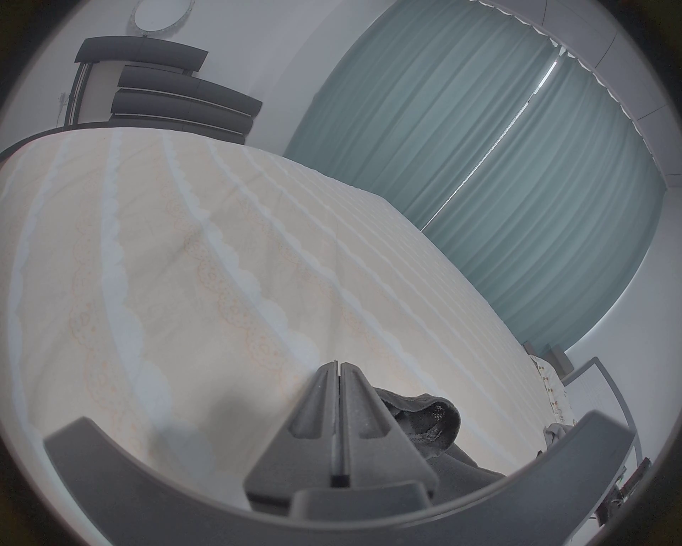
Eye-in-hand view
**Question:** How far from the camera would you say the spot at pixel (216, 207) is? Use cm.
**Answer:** 14.9

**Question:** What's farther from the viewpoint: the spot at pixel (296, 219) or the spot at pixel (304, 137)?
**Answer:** spot at pixel (304, 137)

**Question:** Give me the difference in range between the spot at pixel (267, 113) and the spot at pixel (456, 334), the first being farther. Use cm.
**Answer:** 104.6

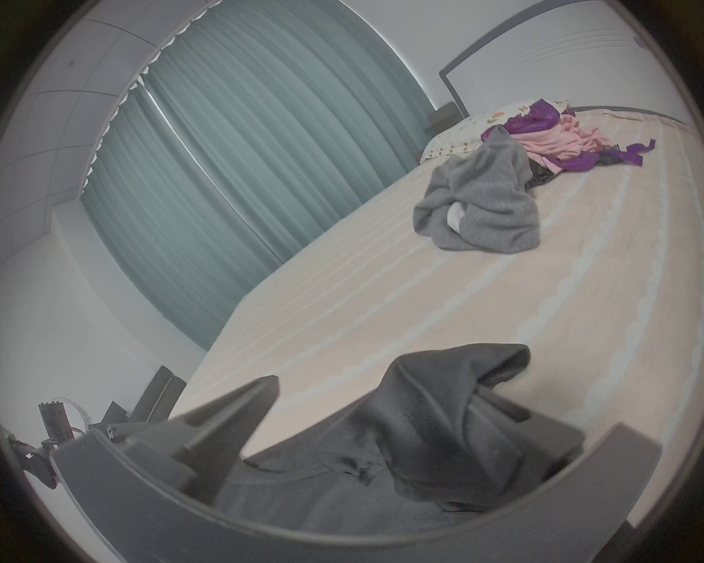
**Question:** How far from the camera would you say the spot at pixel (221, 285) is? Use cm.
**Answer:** 154.4

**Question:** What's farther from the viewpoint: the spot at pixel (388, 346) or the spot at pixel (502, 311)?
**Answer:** spot at pixel (388, 346)

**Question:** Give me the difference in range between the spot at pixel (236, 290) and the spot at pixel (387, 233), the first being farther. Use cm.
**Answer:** 111.3

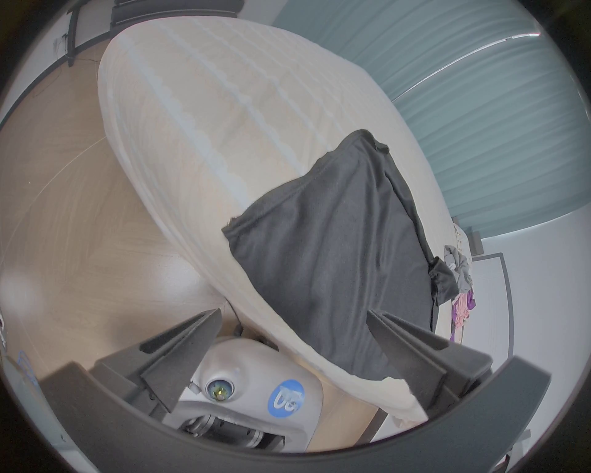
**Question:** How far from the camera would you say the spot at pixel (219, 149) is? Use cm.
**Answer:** 12.8

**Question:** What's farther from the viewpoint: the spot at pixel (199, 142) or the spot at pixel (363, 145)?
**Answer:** spot at pixel (363, 145)

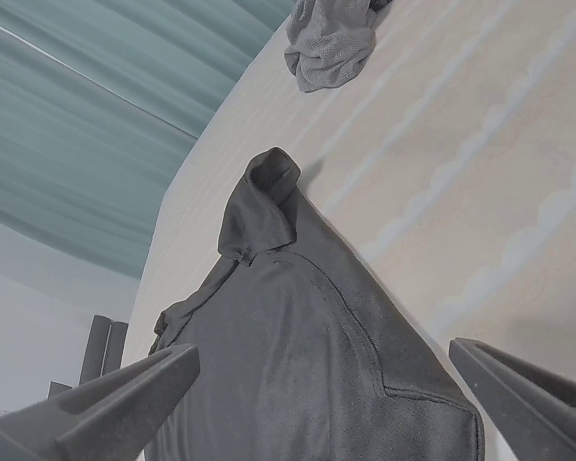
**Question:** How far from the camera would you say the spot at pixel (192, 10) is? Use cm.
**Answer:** 115.2

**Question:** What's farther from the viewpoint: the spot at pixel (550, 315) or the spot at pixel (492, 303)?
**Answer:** spot at pixel (492, 303)

